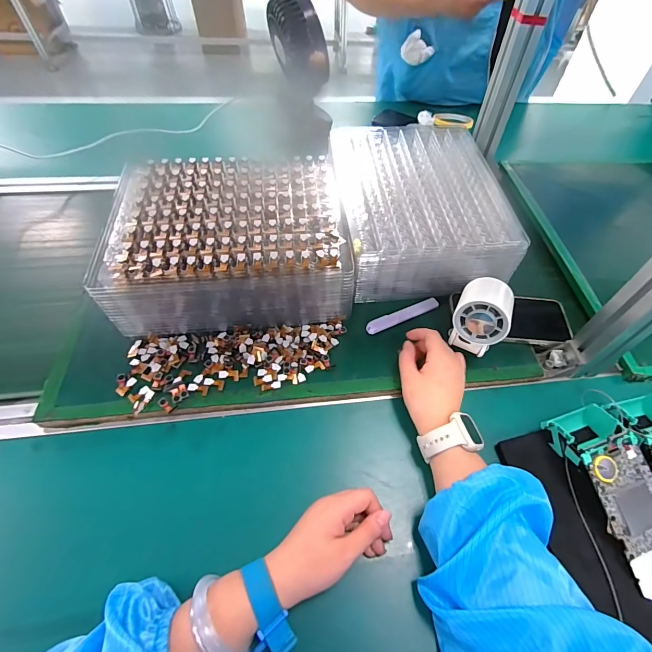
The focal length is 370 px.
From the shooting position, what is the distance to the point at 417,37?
2.586ft

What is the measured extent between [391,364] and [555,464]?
0.700ft

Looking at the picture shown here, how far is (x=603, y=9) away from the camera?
1573mm

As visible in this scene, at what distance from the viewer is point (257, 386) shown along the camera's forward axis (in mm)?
439

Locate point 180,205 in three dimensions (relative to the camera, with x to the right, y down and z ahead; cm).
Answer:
(-17.7, -15.0, 46.7)

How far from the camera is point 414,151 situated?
22.75 inches

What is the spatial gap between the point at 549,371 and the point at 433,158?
0.362m

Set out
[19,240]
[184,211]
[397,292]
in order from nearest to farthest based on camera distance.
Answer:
[184,211], [397,292], [19,240]

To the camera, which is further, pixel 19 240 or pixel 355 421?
pixel 19 240

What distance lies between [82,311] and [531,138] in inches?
57.54

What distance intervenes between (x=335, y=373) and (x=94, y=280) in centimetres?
28.6

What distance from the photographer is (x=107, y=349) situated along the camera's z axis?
1.540ft

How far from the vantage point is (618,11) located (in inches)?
59.20

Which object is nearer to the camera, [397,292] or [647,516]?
[647,516]

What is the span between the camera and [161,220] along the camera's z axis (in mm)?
450

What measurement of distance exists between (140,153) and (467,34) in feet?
2.424

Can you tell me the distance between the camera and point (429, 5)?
0.689m

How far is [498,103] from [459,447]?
58.4 cm

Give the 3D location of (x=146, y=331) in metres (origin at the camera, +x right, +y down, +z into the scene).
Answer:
(-0.223, 0.007, 0.478)

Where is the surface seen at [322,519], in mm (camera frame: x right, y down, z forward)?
(-2, 169, 322)

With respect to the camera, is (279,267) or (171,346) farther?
(171,346)

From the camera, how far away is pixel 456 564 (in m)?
0.295

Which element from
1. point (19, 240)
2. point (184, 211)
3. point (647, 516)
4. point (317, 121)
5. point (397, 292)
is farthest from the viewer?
point (317, 121)
